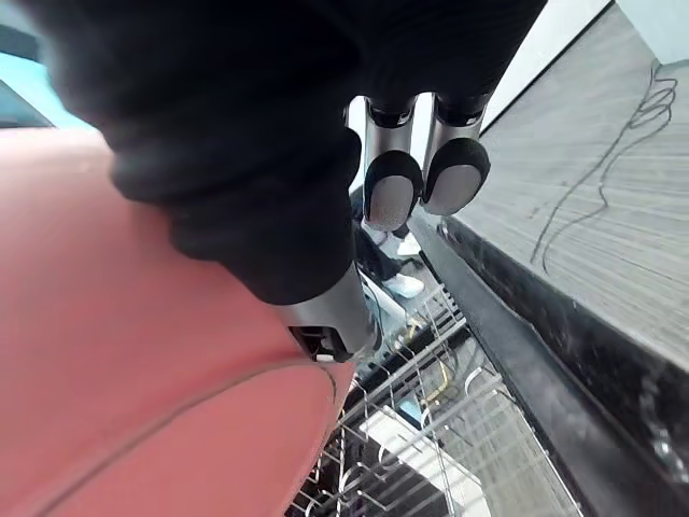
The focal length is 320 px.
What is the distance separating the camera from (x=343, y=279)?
0.088 meters

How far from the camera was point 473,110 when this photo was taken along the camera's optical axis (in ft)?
0.278

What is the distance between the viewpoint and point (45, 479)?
6.1 centimetres

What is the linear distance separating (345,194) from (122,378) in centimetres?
6.2

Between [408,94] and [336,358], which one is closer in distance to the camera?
[408,94]

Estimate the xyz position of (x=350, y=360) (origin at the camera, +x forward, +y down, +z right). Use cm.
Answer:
(11.3, 3.1, 0.5)

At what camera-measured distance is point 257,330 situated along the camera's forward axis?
3.36 inches

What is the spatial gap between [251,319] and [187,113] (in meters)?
0.050

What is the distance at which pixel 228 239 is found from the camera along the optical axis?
66mm

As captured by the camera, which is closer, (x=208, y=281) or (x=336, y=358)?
(x=208, y=281)

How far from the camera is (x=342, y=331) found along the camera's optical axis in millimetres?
98

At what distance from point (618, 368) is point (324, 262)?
0.197 ft

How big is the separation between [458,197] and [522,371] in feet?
0.181

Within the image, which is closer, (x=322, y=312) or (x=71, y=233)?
(x=71, y=233)

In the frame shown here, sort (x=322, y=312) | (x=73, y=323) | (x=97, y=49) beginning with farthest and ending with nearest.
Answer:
1. (x=322, y=312)
2. (x=73, y=323)
3. (x=97, y=49)

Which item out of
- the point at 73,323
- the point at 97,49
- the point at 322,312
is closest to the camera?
the point at 97,49

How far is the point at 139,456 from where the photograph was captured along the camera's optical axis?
7.4cm

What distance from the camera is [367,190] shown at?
0.096 metres

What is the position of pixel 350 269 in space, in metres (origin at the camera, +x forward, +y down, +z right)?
(0.090, 0.000, 0.004)

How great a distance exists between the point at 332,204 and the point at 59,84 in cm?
4.8

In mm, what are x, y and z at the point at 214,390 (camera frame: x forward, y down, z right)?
(82, 30, -31)

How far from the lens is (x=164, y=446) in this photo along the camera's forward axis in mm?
78

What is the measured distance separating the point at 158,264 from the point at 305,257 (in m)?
0.031
